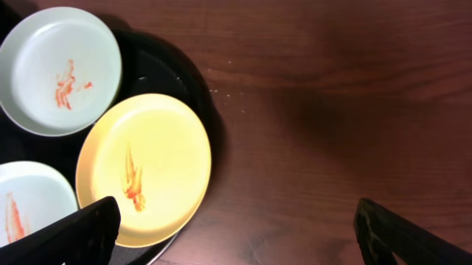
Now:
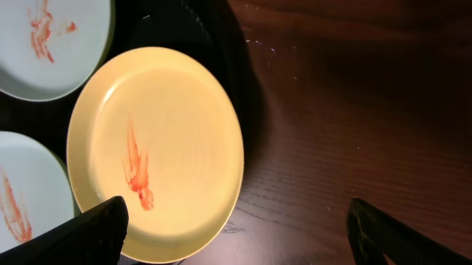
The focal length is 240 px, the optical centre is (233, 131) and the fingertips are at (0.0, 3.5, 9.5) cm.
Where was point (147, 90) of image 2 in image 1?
[143, 123]
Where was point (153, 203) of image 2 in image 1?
[144, 204]
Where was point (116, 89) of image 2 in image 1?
[121, 123]
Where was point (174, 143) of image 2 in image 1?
[162, 159]
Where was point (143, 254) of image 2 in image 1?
[135, 242]
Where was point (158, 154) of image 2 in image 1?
[149, 168]
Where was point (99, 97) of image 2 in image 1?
[106, 130]
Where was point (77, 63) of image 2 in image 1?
[90, 108]
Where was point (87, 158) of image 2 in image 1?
[91, 176]
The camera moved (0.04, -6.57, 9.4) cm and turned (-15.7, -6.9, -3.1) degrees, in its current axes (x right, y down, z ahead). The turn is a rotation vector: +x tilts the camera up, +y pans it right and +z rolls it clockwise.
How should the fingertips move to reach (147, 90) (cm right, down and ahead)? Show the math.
Same point in image 1: (143, 123)
Lens distortion: small
With the camera's turn undone = (143, 123) rotated by (15.7, 6.9, 3.1) degrees = (174, 52)
Parallax in y = 52 − 90 = -38 px
Pixels from centre = 52 − 131 = -79 px
Depth = (focal length × move down − pixels from centre × move ahead) / parallax = (240 × (-6.57) − (-79) × 9.4) / (-38) = (-1576.8 − (-742.6)) / (-38) = -834.2 / (-38) = 22.0 cm
Right of the camera = (x − centre x) × depth / focal length = (147 − 233) × 22.0 / 240 = -7.9 cm
Down from the camera = (y − centre y) × depth / focal length = (90 − 131) × 22.0 / 240 = -3.8 cm
Offset = (right, down, depth) − fingertips = (-7.9, -3.8, 22.0) − (0.0, 3.5, 9.5) = (-7.9, -7.3, 12.5) cm
Between the fingers? no
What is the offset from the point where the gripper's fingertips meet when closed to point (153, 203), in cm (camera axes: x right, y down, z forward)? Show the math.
Same point in image 1: (144, 204)
Lens distortion: small
With the camera's turn undone = (144, 204) rotated by (15.7, 6.9, 3.1) degrees = (177, 131)
Parallax in y = 131 − 203 = -72 px
Pixels from centre = 131 − 131 = 0 px
Depth = (focal length × move down − pixels from centre × move ahead) / parallax = (240 × (-6.57) − 0 × 9.4) / (-72) = (-1576.8 − 0) / (-72) = -1576.8 / (-72) = 21.9 cm
Right of the camera = (x − centre x) × depth / focal length = (153 − 233) × 21.9 / 240 = -7.3 cm
Down from the camera = (y − centre y) × depth / focal length = (203 − 131) × 21.9 / 240 = 6.6 cm
Offset = (right, down, depth) − fingertips = (-7.3, 6.6, 21.9) − (0.0, 3.5, 9.5) = (-7.3, 3.1, 12.4) cm
Between the fingers? no
